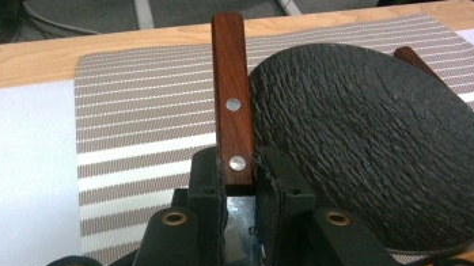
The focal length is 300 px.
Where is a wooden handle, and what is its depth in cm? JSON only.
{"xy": [235, 145], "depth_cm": 9.8}
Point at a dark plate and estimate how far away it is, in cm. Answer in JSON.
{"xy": [389, 145], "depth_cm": 24.5}
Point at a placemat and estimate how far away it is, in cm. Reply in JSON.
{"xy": [146, 95], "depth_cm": 26.7}
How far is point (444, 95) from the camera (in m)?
0.267
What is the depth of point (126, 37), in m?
0.346
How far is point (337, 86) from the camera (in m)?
0.275
